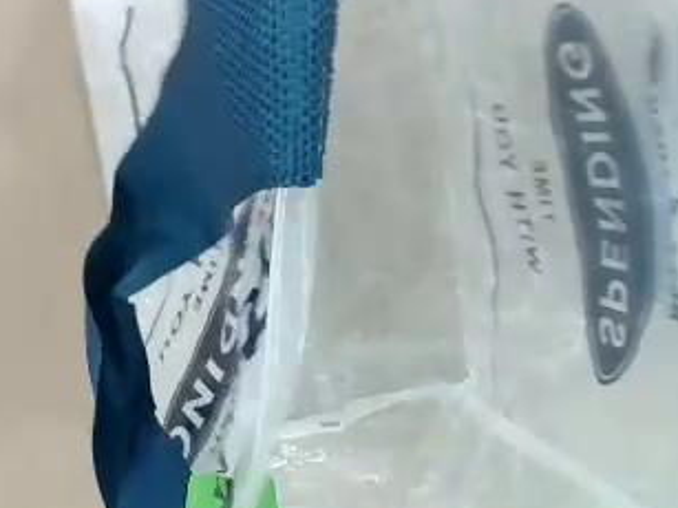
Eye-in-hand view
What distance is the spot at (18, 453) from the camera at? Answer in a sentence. From the lens, the spot at (18, 453) is about 14.1 inches away.
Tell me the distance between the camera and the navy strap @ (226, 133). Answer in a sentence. The navy strap @ (226, 133) lies at roughly 5.4 inches from the camera.
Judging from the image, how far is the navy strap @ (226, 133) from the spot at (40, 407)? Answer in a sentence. The navy strap @ (226, 133) and the spot at (40, 407) are 10.6 inches apart.
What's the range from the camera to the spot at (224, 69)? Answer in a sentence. The camera is separated from the spot at (224, 69) by 5.4 inches.
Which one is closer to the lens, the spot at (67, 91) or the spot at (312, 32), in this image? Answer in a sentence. Of the spot at (67, 91) and the spot at (312, 32), nearest the camera position is the spot at (312, 32).
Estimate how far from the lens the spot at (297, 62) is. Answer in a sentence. The distance from the camera to the spot at (297, 62) is 4.9 inches.
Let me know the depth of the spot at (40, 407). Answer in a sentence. In camera coordinates, the spot at (40, 407) has a depth of 14.2 inches.
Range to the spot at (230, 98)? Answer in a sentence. The depth of the spot at (230, 98) is 5.4 inches.
